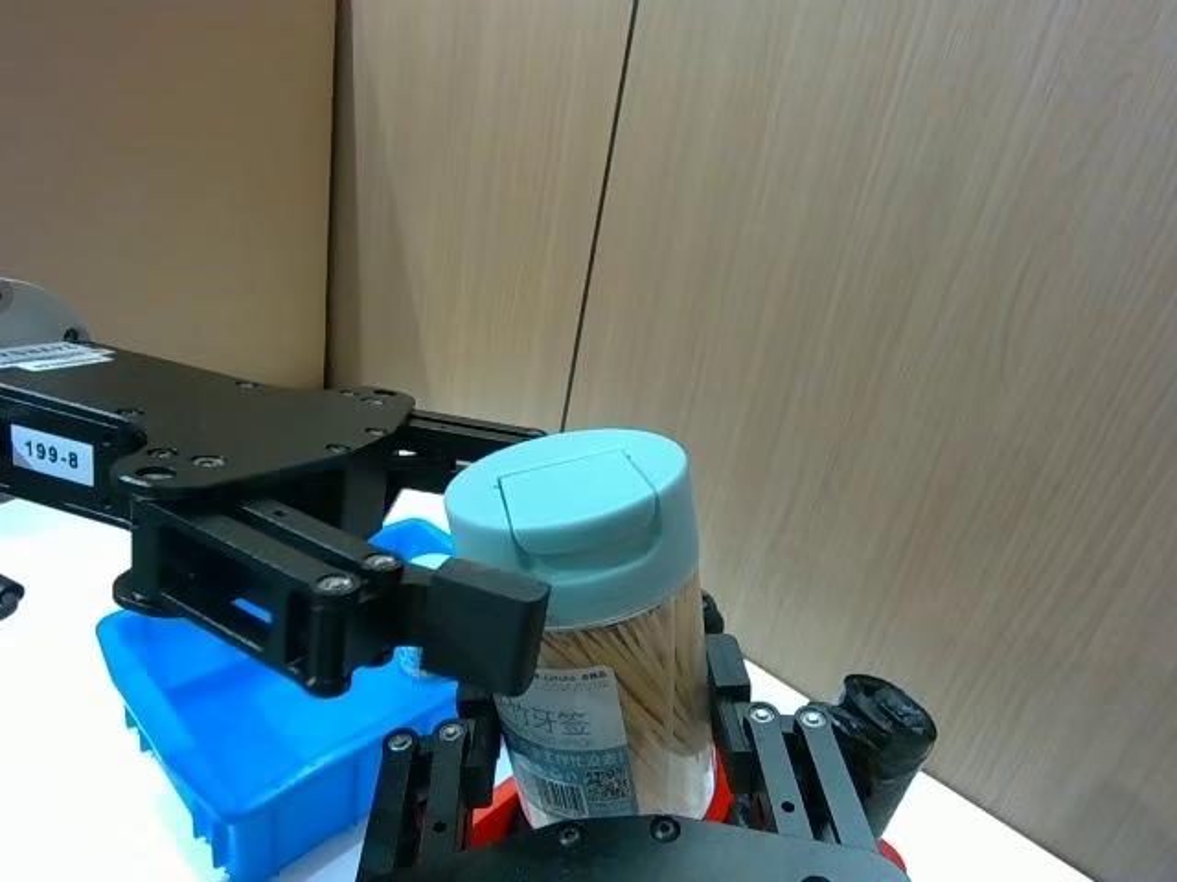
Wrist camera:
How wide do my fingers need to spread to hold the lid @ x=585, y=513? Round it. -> 4 centimeters
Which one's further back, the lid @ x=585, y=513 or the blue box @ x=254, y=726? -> the blue box
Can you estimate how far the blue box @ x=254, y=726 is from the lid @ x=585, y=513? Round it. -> 44 centimeters
